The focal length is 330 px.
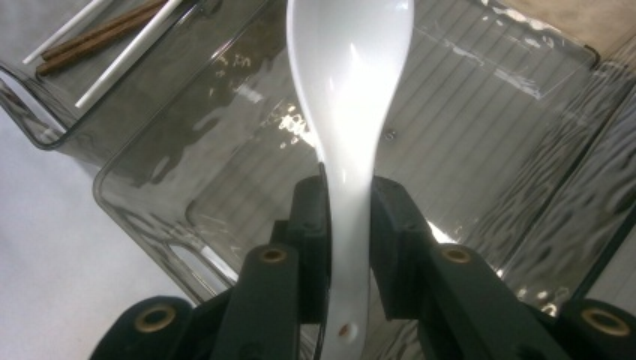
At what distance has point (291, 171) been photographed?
0.214 m

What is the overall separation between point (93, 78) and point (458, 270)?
0.961 ft

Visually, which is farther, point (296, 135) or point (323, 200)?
point (296, 135)

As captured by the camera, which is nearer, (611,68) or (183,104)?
(183,104)

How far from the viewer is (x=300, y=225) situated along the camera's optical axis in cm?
7.5

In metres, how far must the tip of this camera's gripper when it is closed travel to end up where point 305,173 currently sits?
0.103

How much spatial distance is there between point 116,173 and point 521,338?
6.40 inches

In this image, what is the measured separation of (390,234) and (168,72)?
0.501 feet

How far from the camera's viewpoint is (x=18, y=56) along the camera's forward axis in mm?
246

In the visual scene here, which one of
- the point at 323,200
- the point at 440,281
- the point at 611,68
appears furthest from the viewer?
the point at 611,68

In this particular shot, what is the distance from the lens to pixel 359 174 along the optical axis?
0.269 ft

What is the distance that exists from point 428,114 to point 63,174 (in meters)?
0.263

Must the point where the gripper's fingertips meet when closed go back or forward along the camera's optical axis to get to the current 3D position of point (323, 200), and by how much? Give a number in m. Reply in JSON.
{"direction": "back", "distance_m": 0.029}

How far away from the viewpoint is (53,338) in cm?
20.8

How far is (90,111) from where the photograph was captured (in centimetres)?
15.5

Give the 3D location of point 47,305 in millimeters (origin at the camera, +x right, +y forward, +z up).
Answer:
(-178, 214, -83)

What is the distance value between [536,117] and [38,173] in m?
0.349

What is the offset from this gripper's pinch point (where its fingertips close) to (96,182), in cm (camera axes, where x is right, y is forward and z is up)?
(-10.7, 3.2, 0.6)

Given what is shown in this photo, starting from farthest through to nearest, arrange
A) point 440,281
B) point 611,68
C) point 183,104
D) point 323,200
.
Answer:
point 611,68, point 183,104, point 323,200, point 440,281

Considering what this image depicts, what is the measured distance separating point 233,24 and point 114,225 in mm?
155

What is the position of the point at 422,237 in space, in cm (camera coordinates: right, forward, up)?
(2.3, 7.2, -1.3)

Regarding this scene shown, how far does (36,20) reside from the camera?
0.243m

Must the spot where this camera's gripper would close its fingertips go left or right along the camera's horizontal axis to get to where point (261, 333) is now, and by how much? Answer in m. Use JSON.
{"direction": "left", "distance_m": 0.017}

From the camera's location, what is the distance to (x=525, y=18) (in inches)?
8.73

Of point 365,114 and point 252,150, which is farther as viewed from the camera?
point 252,150

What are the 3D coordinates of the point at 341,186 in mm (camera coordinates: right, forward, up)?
(6, 83, -2)

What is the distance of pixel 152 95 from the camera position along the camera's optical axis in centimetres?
17.2
